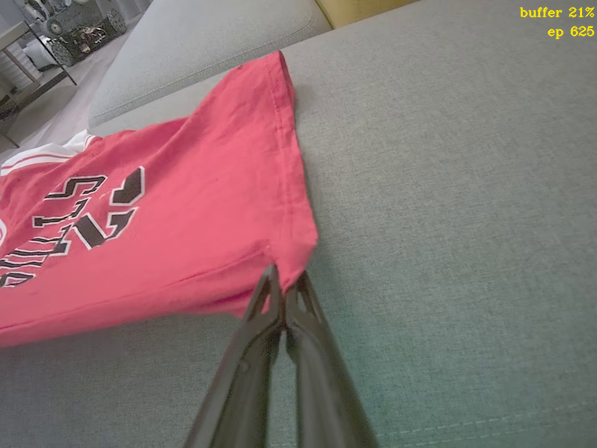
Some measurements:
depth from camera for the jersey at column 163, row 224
From where the picture was taken, the jersey at column 163, row 224 is about 9.0 inches away.
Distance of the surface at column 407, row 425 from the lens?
From the lens, the surface at column 407, row 425 is about 5.8 inches away.
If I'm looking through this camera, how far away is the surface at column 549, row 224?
The surface at column 549, row 224 is at a depth of 7.0 inches.
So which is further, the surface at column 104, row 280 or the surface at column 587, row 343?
Between the surface at column 104, row 280 and the surface at column 587, row 343, the more distant from the lens is the surface at column 104, row 280.
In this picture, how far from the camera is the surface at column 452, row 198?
The distance between the lens and the surface at column 452, row 198 is 8.1 inches.
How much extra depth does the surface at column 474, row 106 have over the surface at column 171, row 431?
The difference in camera distance, the surface at column 474, row 106 minus the surface at column 171, row 431, is 2.8 inches.
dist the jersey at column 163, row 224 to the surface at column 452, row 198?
Going straight from the jersey at column 163, row 224 to the surface at column 452, row 198 covers 8.1 inches.
